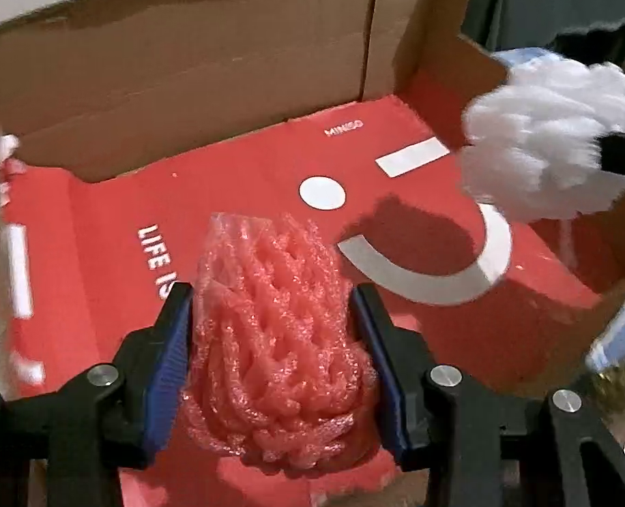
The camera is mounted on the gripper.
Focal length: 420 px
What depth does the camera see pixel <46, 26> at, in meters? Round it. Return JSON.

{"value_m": 0.17}

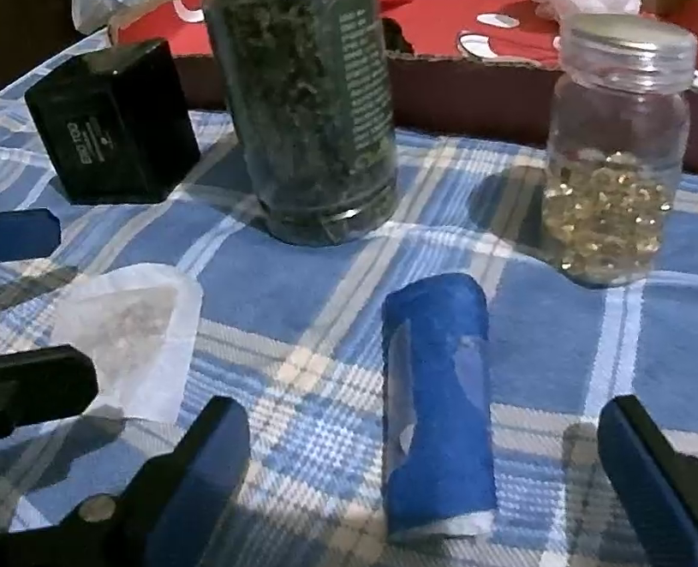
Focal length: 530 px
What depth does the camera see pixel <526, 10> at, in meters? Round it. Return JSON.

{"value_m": 0.35}

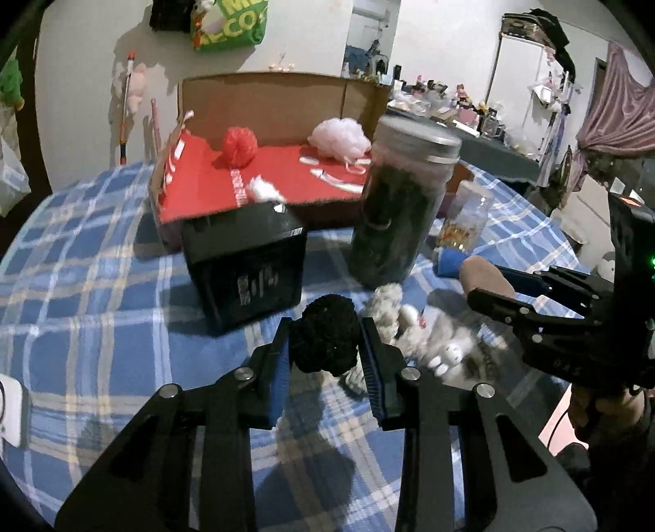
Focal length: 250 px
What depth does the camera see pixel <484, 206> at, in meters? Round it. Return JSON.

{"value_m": 0.21}

